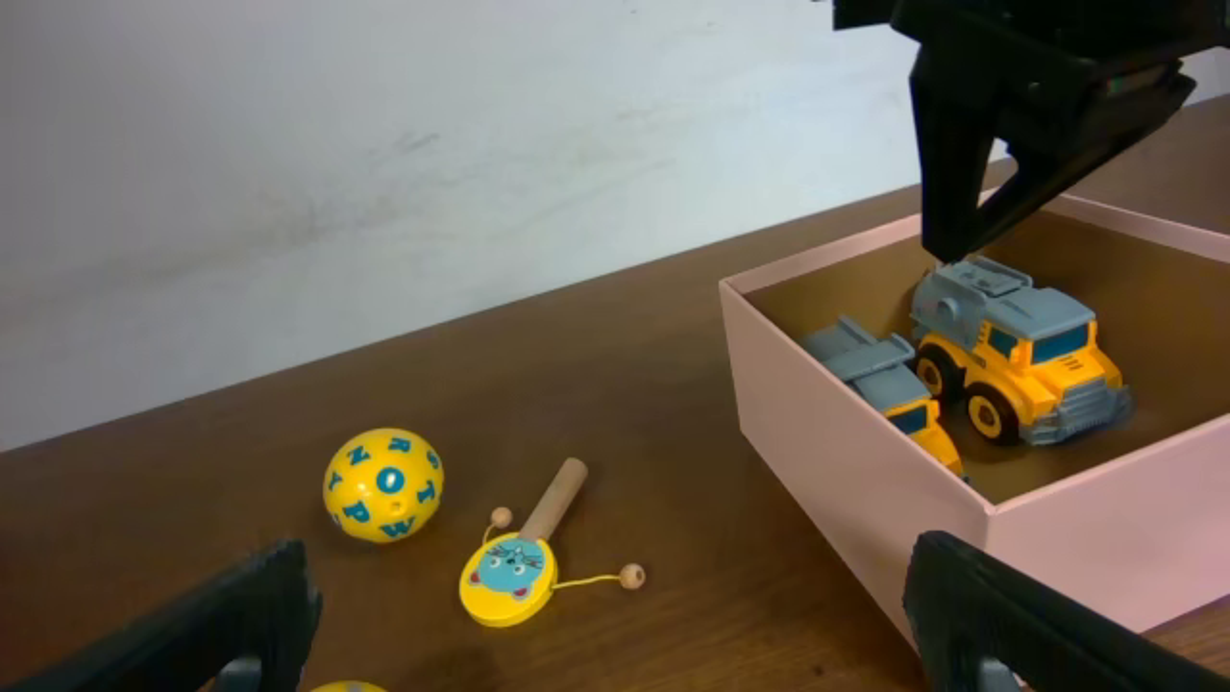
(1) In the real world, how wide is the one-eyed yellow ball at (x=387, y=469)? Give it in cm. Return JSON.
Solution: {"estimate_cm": 6.1}
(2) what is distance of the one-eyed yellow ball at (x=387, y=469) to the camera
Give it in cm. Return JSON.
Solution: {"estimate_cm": 33.1}
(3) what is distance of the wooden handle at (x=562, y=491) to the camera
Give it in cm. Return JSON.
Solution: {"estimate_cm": 35.0}
